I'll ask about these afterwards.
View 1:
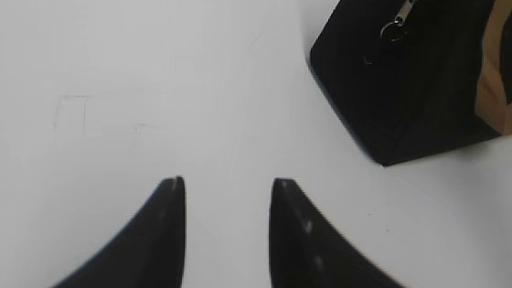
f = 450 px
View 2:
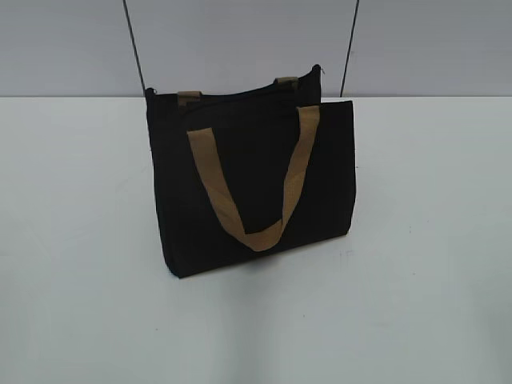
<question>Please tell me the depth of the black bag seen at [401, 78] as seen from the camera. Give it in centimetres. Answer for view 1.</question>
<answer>About 34.5 centimeters</answer>
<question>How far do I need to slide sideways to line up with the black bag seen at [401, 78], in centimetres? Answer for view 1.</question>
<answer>Right 13.4 centimeters</answer>
